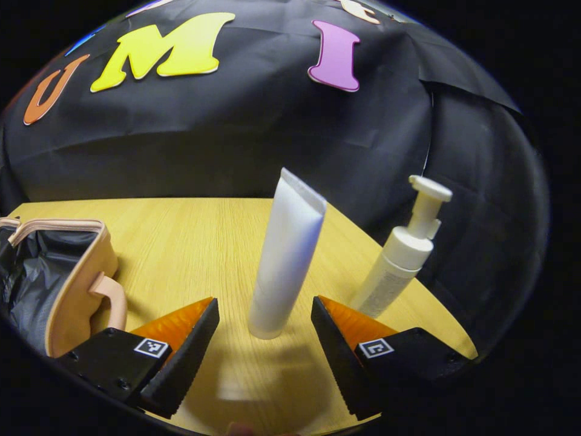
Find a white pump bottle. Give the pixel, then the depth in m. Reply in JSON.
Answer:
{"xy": [400, 260], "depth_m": 0.140}

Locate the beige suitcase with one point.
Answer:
(66, 279)

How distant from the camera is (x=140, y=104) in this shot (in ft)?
0.787

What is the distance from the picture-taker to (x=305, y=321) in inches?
6.97

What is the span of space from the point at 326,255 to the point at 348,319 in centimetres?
19.3

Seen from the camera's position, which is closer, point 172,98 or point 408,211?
point 172,98

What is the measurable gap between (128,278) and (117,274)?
0.022 meters

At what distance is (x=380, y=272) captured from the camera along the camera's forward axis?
0.159 m

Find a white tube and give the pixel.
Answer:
[284, 254]

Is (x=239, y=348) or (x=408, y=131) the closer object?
(x=239, y=348)

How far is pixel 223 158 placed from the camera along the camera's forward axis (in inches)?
15.03

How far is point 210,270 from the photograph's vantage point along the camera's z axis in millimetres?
219

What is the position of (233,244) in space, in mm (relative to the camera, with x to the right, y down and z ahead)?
(-86, 46, 278)

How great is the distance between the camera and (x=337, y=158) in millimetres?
465

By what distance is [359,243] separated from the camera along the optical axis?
347mm

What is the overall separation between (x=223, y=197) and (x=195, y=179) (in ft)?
0.267

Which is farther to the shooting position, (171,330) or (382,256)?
(382,256)

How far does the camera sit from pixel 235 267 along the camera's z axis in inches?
9.29

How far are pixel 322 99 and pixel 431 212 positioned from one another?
0.397m

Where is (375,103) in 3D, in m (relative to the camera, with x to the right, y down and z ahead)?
(0.244, -0.354, 0.402)

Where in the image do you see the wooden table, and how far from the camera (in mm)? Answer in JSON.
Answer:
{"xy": [175, 242], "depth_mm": 252}
